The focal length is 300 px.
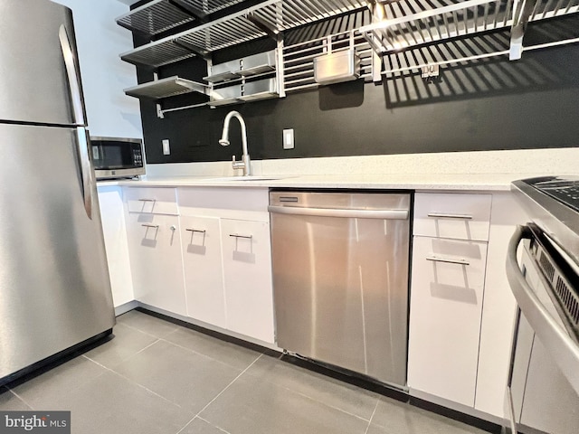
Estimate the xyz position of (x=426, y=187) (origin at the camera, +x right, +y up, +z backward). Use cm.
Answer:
(48, 10, -103)

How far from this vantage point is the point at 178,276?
182 centimetres

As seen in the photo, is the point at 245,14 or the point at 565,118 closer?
the point at 565,118

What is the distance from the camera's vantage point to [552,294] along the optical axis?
0.47 m

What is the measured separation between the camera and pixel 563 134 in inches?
49.8

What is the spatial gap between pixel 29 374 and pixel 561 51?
292cm

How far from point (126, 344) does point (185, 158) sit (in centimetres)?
140

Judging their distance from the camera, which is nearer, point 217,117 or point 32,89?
point 32,89

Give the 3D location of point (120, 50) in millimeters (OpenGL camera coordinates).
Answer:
(-1358, 1343, -2375)

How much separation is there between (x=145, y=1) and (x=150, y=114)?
0.84m

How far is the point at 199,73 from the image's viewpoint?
2227 millimetres

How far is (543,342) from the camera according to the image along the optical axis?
0.44 m

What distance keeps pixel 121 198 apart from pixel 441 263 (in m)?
1.96

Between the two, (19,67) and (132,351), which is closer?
(19,67)

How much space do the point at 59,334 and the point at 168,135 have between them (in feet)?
5.29

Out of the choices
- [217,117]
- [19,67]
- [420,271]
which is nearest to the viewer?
[420,271]

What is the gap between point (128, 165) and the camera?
2148 mm

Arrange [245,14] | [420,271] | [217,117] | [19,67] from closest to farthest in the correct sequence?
[420,271] → [19,67] → [245,14] → [217,117]

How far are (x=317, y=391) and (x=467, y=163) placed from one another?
1289 millimetres

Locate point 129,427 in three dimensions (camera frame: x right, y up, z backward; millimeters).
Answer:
(-640, -843, -1183)

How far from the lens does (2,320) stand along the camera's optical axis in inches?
53.3

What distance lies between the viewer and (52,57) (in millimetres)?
1424

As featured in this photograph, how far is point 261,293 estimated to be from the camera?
1.51 meters
